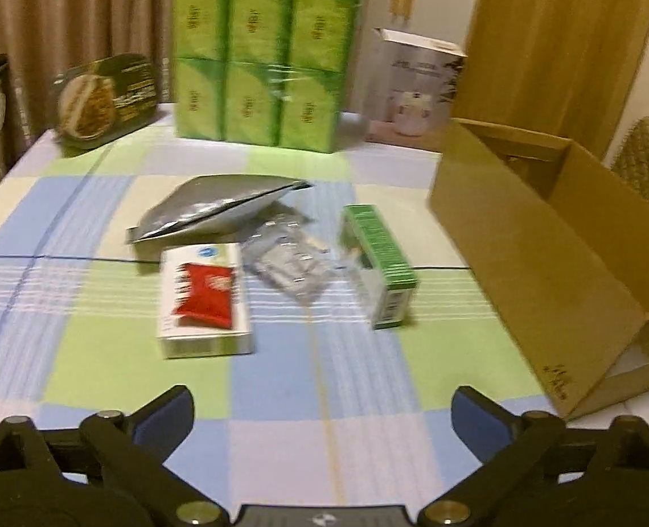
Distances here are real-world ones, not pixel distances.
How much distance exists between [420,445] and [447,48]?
0.588 m

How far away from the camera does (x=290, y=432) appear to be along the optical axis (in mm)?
279

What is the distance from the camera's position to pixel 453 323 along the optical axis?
0.390 m

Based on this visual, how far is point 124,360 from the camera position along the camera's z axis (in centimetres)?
30.2

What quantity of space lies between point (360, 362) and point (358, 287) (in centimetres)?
7.9

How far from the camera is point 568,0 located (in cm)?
66.4

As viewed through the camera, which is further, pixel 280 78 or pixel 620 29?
pixel 620 29

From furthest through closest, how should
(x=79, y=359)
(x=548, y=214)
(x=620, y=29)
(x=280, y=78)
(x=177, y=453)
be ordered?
(x=620, y=29) → (x=280, y=78) → (x=548, y=214) → (x=79, y=359) → (x=177, y=453)

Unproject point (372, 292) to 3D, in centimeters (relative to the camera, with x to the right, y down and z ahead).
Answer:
(4.1, 2.5, 36.1)

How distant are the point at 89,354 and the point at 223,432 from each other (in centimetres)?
13.1

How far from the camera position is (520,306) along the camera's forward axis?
0.370 m

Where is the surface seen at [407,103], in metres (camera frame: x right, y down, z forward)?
(0.132, -0.259, 0.644)

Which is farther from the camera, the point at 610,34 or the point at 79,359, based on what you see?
the point at 610,34

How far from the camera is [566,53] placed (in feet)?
2.452

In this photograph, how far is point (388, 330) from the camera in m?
0.371

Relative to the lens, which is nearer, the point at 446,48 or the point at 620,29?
the point at 446,48

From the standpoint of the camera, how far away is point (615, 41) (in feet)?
2.390

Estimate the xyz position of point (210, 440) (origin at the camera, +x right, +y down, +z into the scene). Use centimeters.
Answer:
(-7.8, 11.9, 26.4)

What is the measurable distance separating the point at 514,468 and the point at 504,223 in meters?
0.356

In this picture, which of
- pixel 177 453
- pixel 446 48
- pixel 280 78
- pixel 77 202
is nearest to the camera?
pixel 177 453

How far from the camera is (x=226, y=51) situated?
20.80 inches

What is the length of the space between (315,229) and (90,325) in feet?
0.847

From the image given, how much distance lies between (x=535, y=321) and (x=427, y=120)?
429mm
